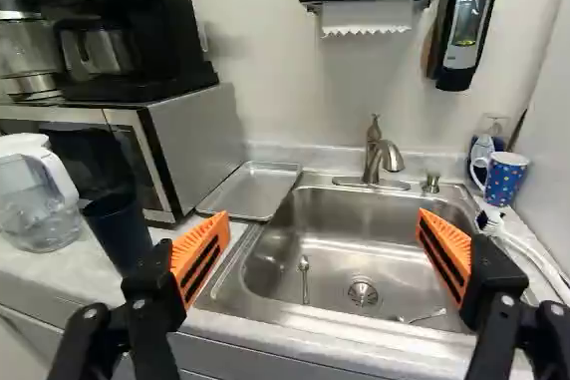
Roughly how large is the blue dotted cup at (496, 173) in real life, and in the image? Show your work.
Actual span ≈ 14.8 cm
Edge pixels: (488, 202), (503, 152)
Span in pixels = √((503 − 488)² + (202 − 152)²) = 52 px
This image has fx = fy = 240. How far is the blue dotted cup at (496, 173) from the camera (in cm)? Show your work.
Depth = focal length × actual span ÷ span in pixels = 240 × 14.8 ÷ 52 = 68.3 cm
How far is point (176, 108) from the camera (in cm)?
55.4
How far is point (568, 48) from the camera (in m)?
0.52
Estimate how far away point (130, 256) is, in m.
0.45
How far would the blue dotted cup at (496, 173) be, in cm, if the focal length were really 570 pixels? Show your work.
Depth = focal length × actual span ÷ span in pixels = 570 × 14.8 ÷ 52 = 162.2 cm
